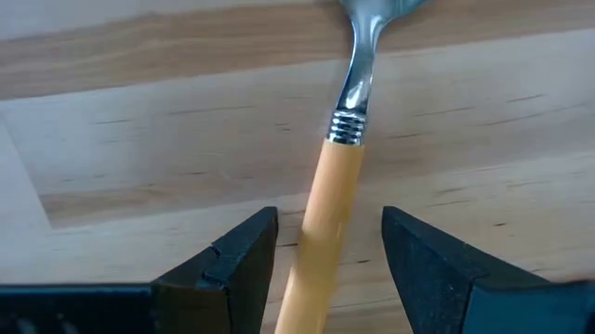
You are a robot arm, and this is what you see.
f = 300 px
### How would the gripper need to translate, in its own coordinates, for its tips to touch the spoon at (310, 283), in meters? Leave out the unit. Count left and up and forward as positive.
(+0.007, -0.024, -0.006)

